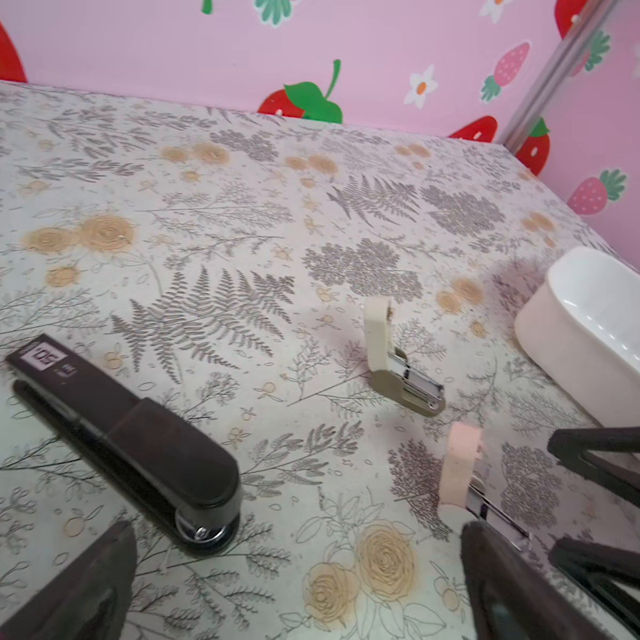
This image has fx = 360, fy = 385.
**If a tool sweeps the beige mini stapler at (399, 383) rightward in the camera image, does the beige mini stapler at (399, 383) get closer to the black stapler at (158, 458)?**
No

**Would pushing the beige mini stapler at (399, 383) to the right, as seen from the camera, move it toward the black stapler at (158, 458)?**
No

